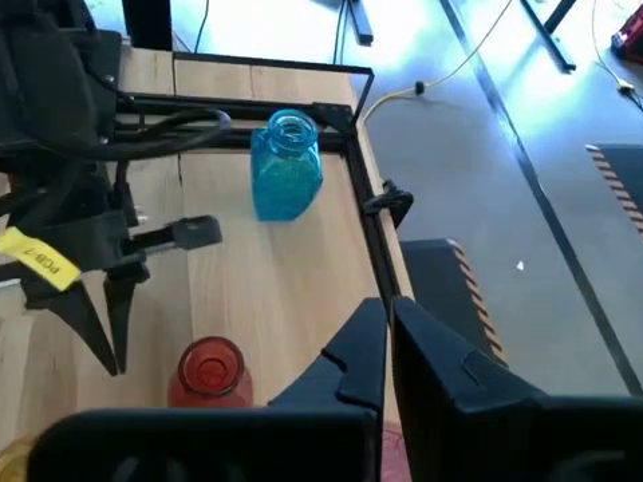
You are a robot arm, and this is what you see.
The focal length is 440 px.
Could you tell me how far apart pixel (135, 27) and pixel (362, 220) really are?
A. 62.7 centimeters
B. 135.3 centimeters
A
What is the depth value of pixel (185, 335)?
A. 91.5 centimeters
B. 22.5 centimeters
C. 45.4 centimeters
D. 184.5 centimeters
C
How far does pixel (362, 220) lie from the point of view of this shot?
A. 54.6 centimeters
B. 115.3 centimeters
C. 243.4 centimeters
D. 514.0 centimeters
A
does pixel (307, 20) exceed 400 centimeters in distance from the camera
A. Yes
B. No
B
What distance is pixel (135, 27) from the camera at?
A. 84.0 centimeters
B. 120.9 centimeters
A
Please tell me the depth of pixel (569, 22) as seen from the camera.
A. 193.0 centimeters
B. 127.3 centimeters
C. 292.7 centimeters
C
